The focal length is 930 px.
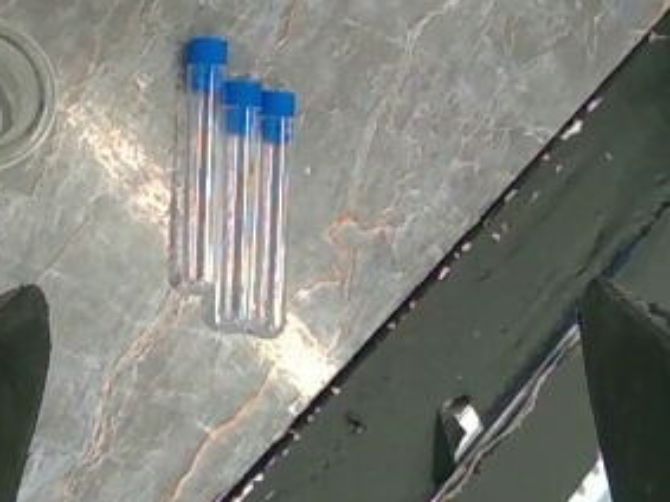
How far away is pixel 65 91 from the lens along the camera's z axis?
289mm

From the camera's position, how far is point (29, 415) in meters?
0.142

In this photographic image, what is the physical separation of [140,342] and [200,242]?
38mm

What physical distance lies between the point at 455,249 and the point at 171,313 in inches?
4.58

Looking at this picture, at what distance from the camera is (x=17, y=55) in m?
0.208

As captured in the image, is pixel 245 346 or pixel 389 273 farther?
pixel 389 273

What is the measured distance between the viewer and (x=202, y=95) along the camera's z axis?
0.998 ft

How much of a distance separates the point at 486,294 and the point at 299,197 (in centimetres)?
9.0

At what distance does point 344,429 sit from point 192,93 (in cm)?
13.2

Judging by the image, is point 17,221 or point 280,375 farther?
point 280,375

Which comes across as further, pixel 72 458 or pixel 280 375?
pixel 280 375

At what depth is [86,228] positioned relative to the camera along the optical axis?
0.964 feet

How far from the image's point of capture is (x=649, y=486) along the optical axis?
0.398ft

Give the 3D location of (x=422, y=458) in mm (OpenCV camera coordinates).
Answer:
(33, 78, 357)

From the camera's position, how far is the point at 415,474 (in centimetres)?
35.6

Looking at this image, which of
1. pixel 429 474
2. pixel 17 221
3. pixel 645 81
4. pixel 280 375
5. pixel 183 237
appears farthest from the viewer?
pixel 645 81

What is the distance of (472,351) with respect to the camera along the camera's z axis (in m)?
0.366

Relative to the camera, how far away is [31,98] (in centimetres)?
21.1

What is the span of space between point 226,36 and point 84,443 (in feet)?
0.465

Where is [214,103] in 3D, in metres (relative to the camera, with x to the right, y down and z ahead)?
(-0.040, -0.049, 0.306)

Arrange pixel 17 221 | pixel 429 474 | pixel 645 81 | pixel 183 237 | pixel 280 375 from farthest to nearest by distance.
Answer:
1. pixel 645 81
2. pixel 429 474
3. pixel 280 375
4. pixel 183 237
5. pixel 17 221

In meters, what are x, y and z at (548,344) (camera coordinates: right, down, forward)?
(0.087, 0.038, 0.384)

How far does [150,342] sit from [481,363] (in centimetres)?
13.4
